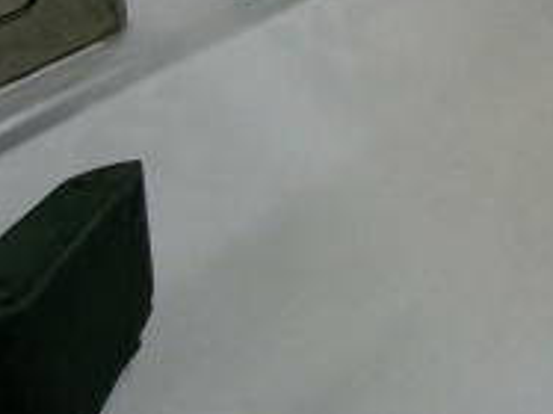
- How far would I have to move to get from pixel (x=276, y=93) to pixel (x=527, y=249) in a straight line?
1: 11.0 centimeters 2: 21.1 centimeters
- 1
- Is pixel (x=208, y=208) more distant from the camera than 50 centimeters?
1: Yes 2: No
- 2
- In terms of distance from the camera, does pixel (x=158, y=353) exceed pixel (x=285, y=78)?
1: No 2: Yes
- 1
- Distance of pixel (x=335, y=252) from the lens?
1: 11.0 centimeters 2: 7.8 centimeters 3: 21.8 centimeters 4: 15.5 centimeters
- 3
